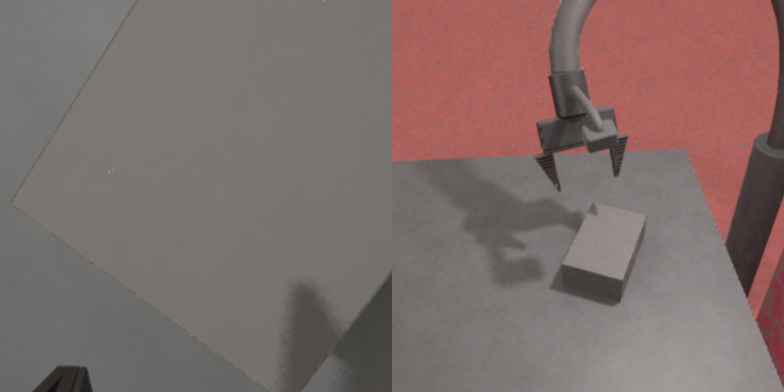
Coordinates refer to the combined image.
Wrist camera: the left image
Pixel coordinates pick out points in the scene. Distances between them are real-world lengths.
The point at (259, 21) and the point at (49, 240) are 4.7 inches apart.
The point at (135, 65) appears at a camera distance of 7.5 inches.
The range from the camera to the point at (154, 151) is 7.6 inches.
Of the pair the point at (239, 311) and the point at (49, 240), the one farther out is the point at (49, 240).
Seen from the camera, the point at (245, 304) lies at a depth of 7.7 inches.
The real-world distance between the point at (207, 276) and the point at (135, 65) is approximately 2.2 inches.
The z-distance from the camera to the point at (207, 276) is 7.7 inches.
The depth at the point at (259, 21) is 7.1 inches.
